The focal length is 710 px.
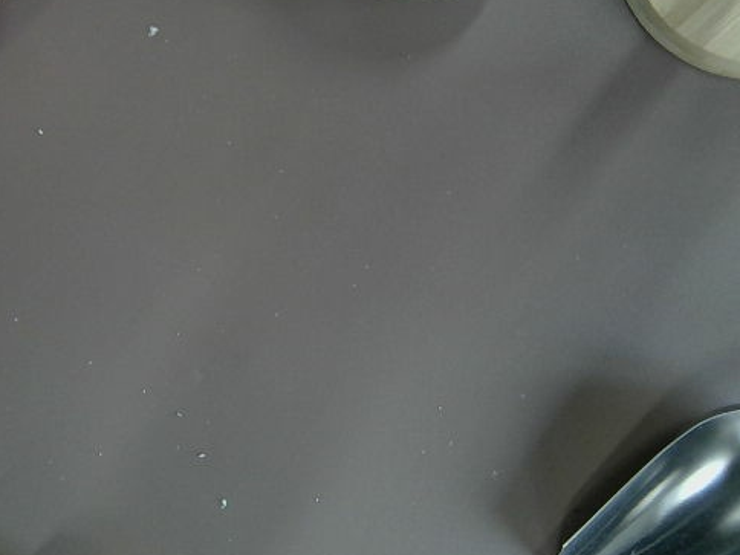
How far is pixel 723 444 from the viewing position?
0.348m

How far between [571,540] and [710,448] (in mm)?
81

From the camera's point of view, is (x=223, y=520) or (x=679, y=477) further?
(x=223, y=520)

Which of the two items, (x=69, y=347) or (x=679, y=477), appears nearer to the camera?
(x=679, y=477)

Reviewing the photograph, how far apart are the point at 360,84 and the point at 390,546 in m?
0.245

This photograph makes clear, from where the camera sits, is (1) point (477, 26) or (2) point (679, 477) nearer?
(2) point (679, 477)

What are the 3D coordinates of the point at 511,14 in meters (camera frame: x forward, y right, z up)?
(0.379, 0.077, 0.143)

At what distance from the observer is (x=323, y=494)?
37.6 cm

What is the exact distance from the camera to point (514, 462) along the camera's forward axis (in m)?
0.375

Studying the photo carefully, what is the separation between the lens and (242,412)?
37.7 centimetres

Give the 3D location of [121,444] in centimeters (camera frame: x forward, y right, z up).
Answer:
(37.7, -13.1, -8.8)

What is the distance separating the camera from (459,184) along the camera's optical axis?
377 millimetres

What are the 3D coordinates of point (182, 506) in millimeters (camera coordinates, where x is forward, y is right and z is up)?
(376, -98, -120)

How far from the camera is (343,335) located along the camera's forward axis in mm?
377

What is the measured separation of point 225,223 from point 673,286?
0.240 m

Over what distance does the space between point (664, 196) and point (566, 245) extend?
0.058 metres

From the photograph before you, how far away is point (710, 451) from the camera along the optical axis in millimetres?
348

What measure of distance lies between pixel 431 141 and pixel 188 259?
145mm

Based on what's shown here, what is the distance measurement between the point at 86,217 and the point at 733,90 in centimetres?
35.5

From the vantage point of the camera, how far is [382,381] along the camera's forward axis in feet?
1.234

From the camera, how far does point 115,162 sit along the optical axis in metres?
0.379
